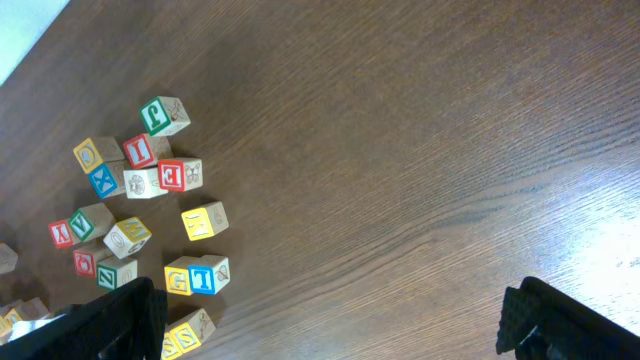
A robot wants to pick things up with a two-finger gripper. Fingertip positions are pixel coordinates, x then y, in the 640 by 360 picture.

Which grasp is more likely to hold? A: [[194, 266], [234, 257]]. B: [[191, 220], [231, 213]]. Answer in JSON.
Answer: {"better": "B", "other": "misses"}

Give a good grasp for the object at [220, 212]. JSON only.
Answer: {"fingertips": [[214, 192], [215, 242]]}

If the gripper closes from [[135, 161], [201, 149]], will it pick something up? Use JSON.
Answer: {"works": true}

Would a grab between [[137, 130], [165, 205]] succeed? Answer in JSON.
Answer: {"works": true}

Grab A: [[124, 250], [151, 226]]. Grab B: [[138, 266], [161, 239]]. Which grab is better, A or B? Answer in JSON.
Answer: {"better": "A", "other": "slips"}

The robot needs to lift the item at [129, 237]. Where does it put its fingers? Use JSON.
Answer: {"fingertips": [[123, 214], [146, 254]]}

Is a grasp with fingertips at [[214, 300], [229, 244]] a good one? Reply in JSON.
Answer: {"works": true}

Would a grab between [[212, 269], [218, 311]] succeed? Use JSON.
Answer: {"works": false, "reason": "finger_hits_object"}

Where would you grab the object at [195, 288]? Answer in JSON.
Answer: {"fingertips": [[174, 253], [233, 287]]}

